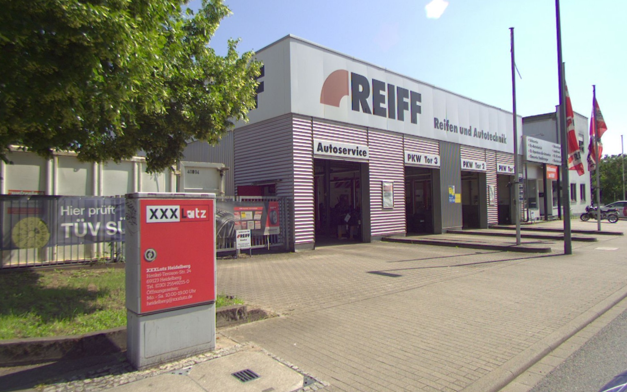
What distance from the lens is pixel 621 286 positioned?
7484 millimetres

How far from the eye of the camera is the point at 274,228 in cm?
1248

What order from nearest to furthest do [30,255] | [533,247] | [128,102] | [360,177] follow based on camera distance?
1. [128,102]
2. [30,255]
3. [533,247]
4. [360,177]

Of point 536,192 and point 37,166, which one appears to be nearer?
point 37,166

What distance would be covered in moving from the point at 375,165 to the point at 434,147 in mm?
4580

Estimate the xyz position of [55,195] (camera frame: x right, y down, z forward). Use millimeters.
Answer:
(-5459, -15, 8136)

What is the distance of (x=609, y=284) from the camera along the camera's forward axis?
7.58m

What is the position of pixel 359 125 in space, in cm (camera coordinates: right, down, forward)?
(169, -252, 1522)

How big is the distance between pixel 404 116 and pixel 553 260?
28.0ft

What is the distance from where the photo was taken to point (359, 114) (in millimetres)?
15211

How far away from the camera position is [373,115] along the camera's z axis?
15.8 m

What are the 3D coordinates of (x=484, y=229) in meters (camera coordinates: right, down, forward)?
(7.70, 1.49, 18.97)

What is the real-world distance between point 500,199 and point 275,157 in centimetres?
1589

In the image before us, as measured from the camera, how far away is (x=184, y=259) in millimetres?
10583

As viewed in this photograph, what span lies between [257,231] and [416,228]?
36.2ft

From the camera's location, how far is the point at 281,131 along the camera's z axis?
43.3ft

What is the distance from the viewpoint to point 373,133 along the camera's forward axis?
51.7 ft

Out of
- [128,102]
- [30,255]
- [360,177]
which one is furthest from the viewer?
[360,177]

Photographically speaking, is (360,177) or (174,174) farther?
(360,177)

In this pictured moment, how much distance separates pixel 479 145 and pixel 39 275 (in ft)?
68.7

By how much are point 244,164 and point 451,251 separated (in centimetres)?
757

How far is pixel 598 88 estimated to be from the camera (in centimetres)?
2021

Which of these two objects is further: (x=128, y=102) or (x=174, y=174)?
(x=174, y=174)
